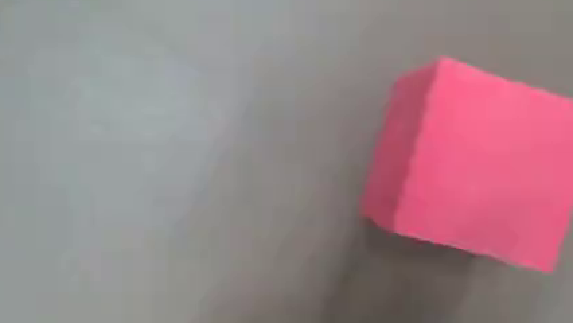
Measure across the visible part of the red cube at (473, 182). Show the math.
Real size ~ 5.8 cm
Endpoints: (453, 248), (505, 79)
Size in pixels = sqrt((505 - 453)**2 + (248 - 79)**2) = 177 px
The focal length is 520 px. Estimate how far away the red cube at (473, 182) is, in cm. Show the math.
Depth = focal length * real size / size in pixels = 520 * 5.8 / 177 = 17.0 cm
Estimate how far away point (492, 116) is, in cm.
17.1
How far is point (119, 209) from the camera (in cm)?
21.7
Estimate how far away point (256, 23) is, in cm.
21.3
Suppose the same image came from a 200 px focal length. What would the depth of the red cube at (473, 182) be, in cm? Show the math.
Depth = focal length * real size / size in pixels = 200 * 5.8 / 177 = 6.6 cm
